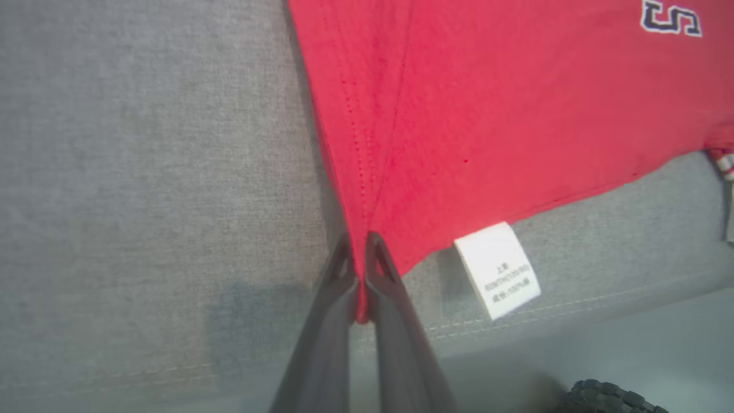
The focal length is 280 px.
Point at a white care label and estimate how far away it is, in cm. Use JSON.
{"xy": [498, 269], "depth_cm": 11.2}
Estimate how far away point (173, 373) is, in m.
0.101
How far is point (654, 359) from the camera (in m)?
0.169
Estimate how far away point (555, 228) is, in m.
0.144
